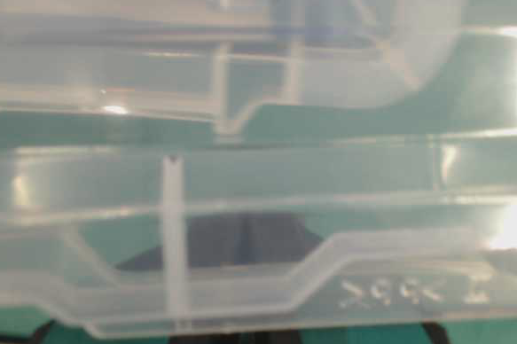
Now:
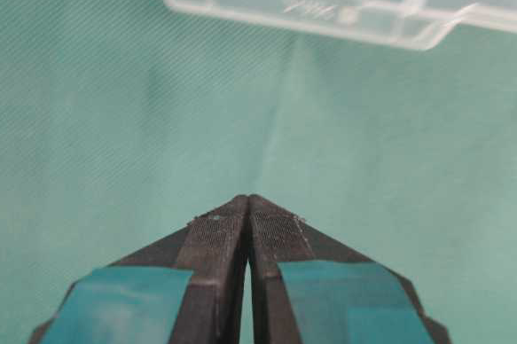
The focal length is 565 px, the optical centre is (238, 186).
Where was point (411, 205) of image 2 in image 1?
out of view
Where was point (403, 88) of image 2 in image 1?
out of view
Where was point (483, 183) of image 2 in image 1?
out of view
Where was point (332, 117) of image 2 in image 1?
out of view
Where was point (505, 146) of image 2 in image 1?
out of view
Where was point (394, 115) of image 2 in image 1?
out of view
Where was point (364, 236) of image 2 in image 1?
out of view
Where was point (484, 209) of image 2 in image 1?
out of view
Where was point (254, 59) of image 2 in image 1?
out of view
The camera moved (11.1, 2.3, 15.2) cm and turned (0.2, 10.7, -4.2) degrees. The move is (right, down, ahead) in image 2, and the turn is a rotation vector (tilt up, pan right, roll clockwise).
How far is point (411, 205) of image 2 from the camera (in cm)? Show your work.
Same point in image 1: out of view, so can't triangulate
Depth by eye ≈ 23.5 cm
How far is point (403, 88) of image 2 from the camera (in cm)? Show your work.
Same point in image 1: out of view, so can't triangulate
Depth by eye ≈ 21.4 cm
